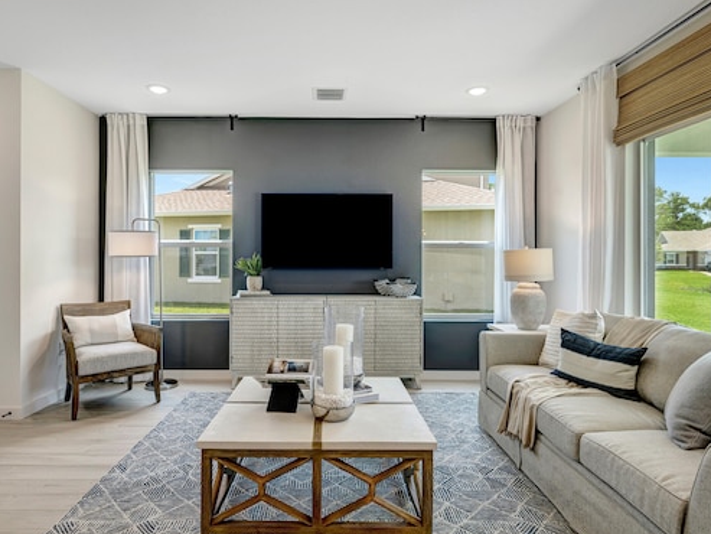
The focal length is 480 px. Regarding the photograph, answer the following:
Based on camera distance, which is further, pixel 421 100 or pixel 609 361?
pixel 421 100

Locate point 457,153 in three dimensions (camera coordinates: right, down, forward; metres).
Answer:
(1.03, -1.15, 4.90)

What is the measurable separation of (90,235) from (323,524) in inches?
148

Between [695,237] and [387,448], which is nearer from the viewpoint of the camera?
[387,448]

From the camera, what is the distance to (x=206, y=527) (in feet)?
6.55

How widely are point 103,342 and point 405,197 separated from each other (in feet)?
10.1

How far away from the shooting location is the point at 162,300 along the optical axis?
470 cm

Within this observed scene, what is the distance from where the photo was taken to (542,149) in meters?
4.79

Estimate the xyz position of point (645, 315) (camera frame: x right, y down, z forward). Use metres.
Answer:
(2.05, 0.34, 3.51)

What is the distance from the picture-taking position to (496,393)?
3.19 meters

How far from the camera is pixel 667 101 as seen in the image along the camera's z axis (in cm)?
309

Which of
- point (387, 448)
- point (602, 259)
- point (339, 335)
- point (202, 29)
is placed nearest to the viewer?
point (387, 448)

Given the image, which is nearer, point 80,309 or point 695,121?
point 695,121

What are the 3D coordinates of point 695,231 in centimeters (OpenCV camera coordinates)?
(211, -22, 308)

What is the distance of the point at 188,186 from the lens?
489 cm

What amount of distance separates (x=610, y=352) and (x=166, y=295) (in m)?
3.98

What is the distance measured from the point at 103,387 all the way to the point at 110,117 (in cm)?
260

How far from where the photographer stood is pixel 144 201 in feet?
15.3

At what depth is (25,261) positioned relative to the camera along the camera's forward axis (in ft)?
11.6

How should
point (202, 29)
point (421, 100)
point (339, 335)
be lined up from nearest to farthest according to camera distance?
point (339, 335) < point (202, 29) < point (421, 100)

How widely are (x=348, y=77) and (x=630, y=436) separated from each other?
117 inches

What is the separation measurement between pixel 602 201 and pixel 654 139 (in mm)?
520

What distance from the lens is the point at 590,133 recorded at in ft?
12.4
